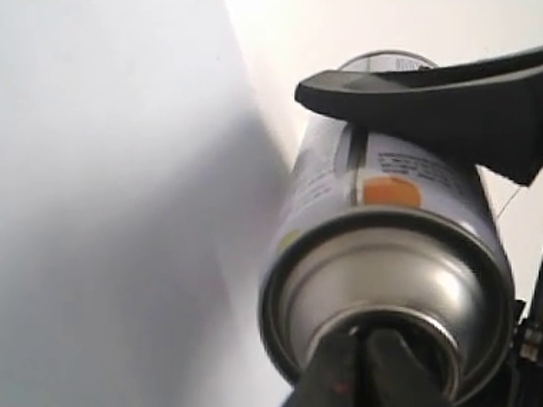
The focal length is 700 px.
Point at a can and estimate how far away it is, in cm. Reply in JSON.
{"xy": [387, 242], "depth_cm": 13.7}
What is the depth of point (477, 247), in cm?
13.9
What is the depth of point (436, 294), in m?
0.14
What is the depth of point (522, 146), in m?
0.17
